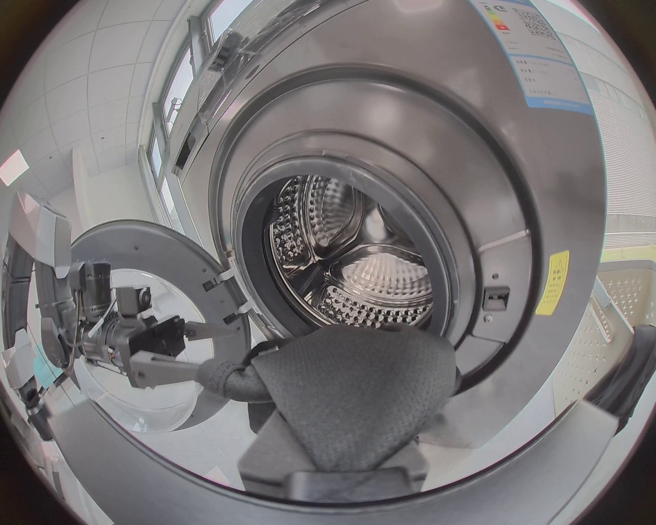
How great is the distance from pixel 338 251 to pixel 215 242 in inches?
13.39

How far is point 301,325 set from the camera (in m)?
0.34

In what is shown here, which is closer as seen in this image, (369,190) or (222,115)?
(369,190)

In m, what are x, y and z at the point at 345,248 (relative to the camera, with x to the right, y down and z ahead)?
(0.049, -0.041, 0.516)

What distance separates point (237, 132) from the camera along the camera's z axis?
0.539ft

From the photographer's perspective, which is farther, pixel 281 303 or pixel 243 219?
pixel 281 303

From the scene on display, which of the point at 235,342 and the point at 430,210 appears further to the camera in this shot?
the point at 235,342

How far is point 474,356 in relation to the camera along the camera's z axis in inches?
5.40

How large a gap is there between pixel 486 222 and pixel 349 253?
0.42 m

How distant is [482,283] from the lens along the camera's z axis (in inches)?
4.45

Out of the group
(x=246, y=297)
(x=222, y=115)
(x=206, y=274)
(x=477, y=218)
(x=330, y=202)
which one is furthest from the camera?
(x=330, y=202)

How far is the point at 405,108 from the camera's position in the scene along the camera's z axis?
89 millimetres

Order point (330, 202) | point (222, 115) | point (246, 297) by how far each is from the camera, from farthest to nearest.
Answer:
point (330, 202), point (246, 297), point (222, 115)

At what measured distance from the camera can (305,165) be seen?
145 millimetres

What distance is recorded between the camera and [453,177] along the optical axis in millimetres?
97

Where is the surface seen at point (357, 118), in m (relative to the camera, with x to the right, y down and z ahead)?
(0.021, -0.108, 0.109)

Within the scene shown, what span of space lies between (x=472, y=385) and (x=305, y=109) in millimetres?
329

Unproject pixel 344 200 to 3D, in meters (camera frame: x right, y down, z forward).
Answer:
(0.040, -0.164, 0.450)

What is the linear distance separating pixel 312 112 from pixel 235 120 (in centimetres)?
10.2

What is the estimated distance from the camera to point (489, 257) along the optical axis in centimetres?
10.3

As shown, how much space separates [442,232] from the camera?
0.382ft

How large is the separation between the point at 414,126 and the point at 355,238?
15.25 inches

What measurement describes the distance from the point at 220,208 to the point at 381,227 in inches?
13.80
